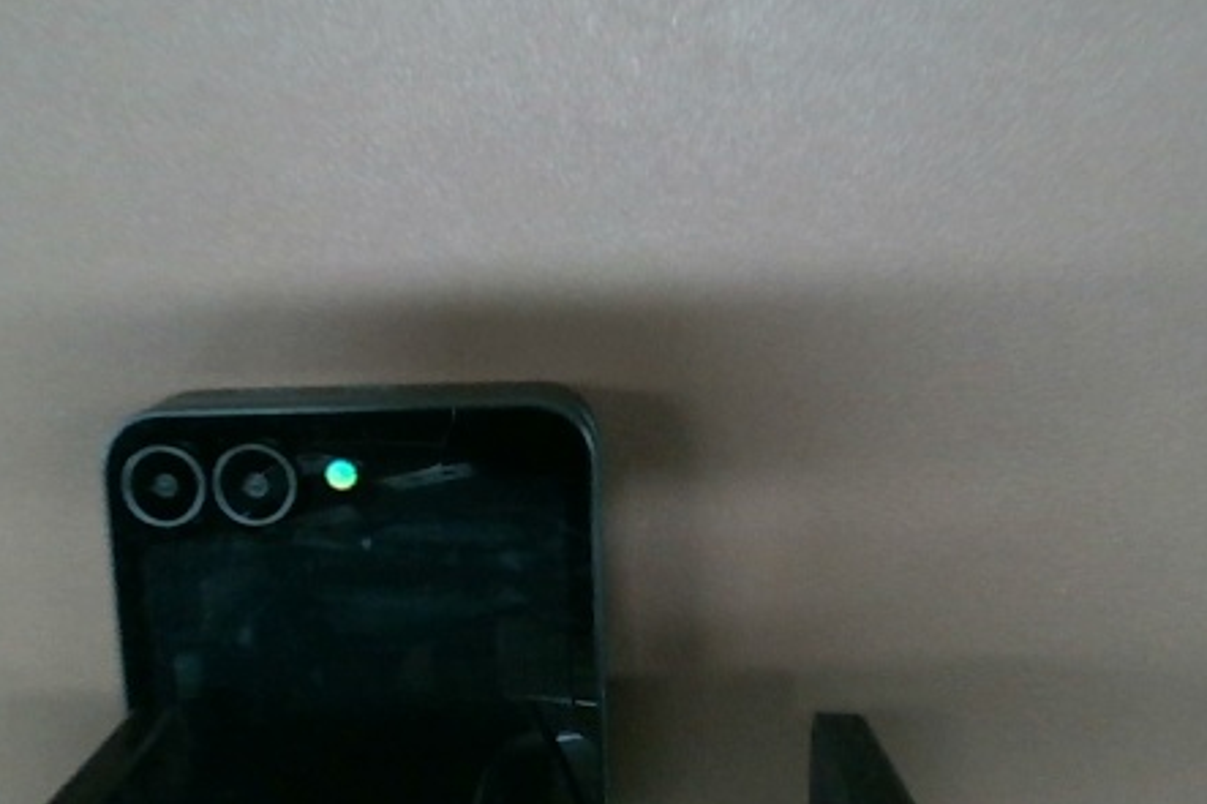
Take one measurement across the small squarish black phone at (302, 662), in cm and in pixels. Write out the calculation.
True size ≈ 6.6 cm
Edges: (125, 667), (604, 656)
Apparent size = √((604 − 125)² + (667 − 656)²) = 479 px
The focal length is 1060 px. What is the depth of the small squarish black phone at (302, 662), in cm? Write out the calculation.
Depth = focal length × true size / apparent size = 1060 × 6.6 / 479 = 14.6 cm
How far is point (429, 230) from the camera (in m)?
0.156
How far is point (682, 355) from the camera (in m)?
0.157
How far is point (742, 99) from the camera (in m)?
0.151
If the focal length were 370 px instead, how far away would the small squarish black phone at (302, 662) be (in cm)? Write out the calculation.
Depth = focal length × true size / apparent size = 370 × 6.6 / 479 = 5.1 cm
